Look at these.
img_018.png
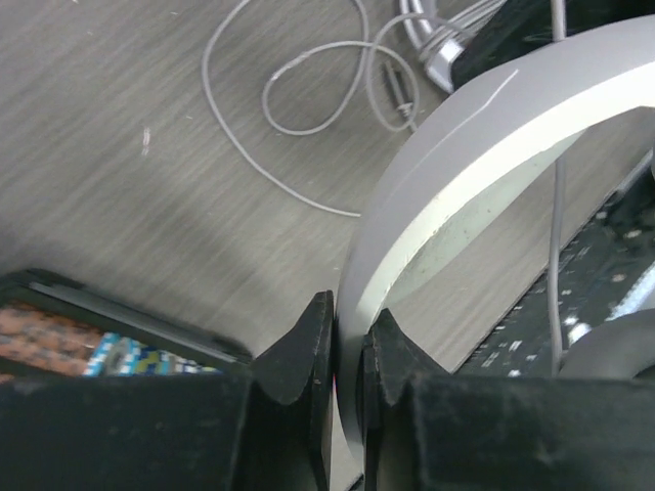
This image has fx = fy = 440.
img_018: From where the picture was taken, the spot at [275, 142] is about 41.5 centimetres away.
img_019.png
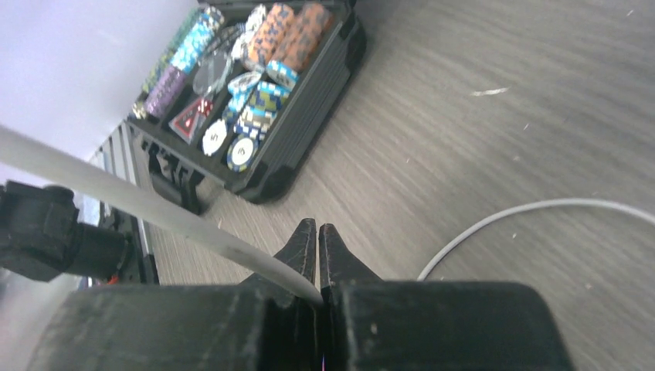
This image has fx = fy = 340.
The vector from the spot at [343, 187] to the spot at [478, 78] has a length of 14.2 centimetres.
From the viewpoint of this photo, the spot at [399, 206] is 26.1 centimetres away.
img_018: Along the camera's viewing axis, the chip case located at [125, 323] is 34.7 centimetres out.
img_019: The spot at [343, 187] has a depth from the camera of 29.7 centimetres.
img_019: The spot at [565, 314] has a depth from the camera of 18.2 centimetres.
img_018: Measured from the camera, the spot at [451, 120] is 10.0 centimetres away.
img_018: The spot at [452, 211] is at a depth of 9.1 centimetres.
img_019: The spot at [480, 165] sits 23.9 centimetres from the camera.
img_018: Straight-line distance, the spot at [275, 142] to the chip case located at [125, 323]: 20.1 centimetres.
